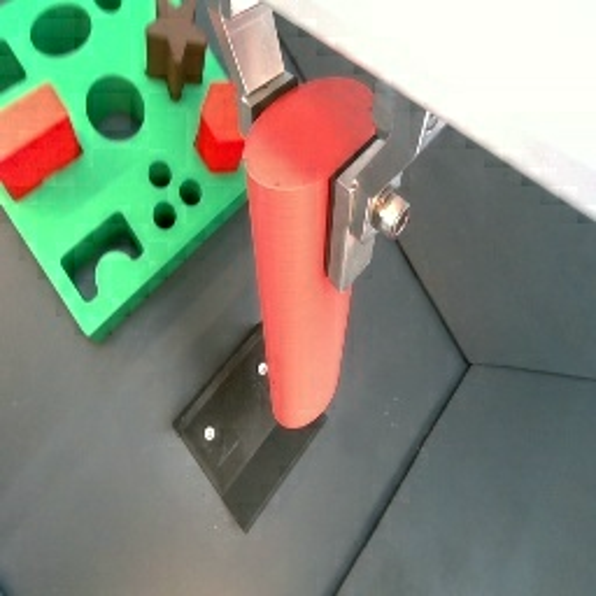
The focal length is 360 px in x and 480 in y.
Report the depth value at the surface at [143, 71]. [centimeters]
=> 36.4cm
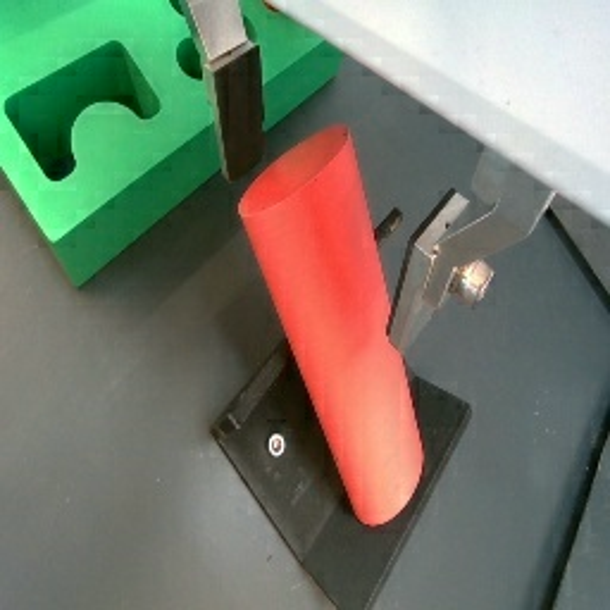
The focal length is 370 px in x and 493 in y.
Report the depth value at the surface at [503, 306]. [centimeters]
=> 31.0cm
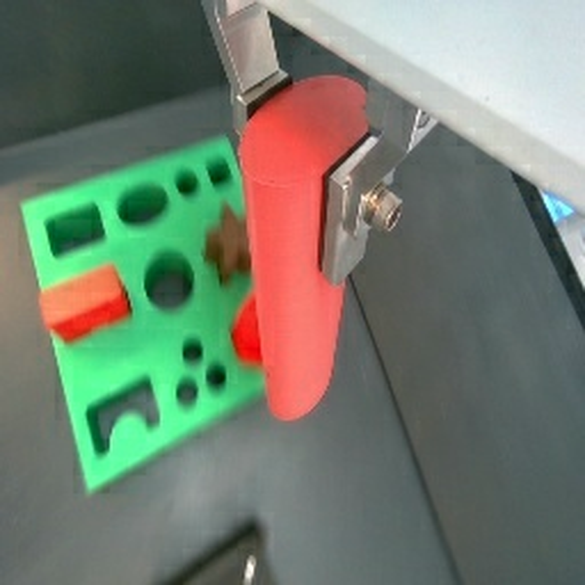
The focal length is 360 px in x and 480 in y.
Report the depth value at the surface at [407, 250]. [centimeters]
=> 44.9cm
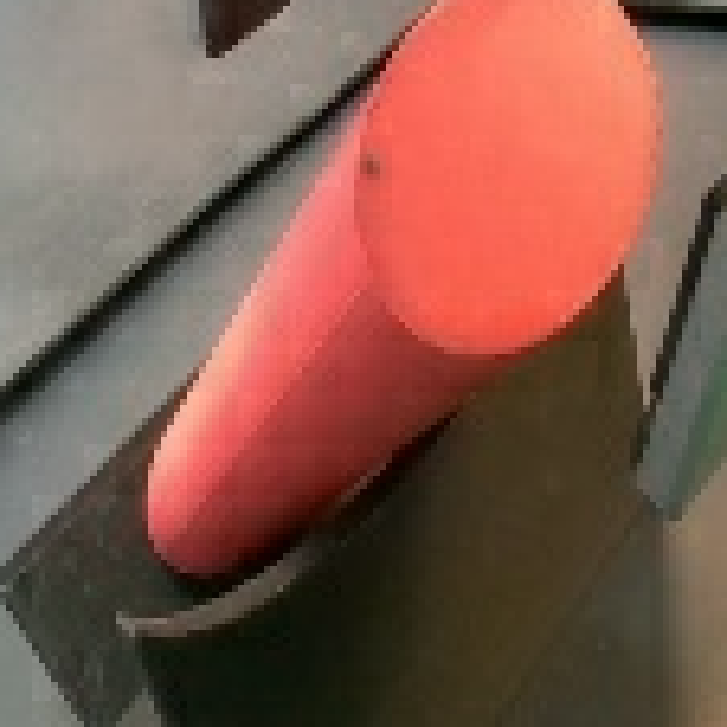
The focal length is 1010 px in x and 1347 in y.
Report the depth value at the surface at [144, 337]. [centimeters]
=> 37.6cm
